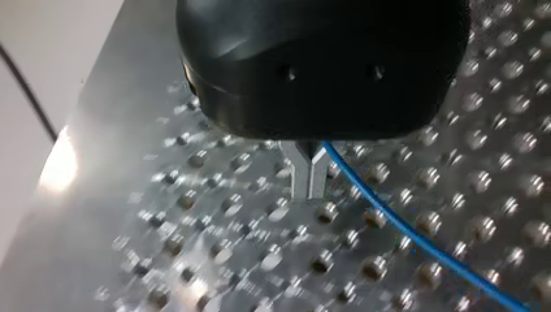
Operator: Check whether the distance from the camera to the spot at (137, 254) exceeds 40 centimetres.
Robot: No
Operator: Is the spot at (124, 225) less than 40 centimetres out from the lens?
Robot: Yes
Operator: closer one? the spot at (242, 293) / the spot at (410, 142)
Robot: It's the spot at (242, 293).
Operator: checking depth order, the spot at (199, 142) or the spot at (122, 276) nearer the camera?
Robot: That's the spot at (122, 276).
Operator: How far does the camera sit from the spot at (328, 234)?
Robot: That's 16.0 centimetres.
